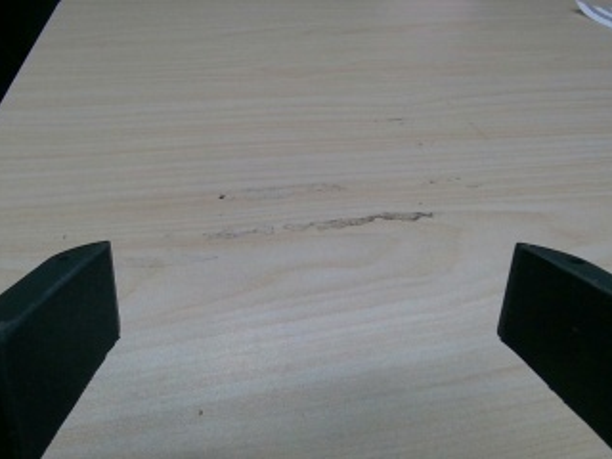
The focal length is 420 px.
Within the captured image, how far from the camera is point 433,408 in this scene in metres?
0.127

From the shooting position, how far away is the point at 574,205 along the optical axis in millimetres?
205

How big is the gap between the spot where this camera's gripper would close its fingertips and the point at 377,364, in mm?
48

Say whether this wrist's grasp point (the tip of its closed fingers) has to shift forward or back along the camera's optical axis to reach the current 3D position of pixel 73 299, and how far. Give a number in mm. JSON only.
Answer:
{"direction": "back", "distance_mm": 42}

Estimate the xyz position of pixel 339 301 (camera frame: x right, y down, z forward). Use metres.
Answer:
(0.012, 0.026, 0.153)

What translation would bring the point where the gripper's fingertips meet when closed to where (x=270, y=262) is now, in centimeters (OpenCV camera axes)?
(-1.4, 0.6, 4.9)

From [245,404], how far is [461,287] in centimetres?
9.2

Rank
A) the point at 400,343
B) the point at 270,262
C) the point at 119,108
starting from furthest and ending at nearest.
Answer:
the point at 119,108 → the point at 270,262 → the point at 400,343

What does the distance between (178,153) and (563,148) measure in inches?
8.32

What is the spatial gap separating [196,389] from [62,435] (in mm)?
38

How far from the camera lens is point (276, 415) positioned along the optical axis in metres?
0.121

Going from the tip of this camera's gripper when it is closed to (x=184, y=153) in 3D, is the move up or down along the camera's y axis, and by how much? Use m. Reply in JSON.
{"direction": "up", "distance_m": 0.047}

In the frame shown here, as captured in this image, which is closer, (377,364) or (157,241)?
(377,364)

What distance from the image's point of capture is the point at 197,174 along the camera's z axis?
19.9 cm

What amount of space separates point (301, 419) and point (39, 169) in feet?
0.558

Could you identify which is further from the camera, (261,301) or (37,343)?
(261,301)

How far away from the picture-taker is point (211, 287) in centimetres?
15.1

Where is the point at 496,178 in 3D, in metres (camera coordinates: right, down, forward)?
(0.095, -0.025, 0.216)

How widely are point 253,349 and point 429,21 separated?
36.2 cm

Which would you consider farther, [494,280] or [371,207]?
[371,207]

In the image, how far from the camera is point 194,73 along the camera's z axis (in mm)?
278

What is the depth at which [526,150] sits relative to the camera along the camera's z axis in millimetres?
239

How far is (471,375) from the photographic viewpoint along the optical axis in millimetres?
136

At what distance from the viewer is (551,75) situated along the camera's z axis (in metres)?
0.317

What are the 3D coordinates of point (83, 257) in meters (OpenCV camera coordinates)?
(-0.044, 0.005, 0.078)

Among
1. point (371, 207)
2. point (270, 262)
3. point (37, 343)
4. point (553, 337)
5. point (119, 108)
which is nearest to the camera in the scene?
point (37, 343)

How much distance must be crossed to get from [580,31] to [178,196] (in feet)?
1.319
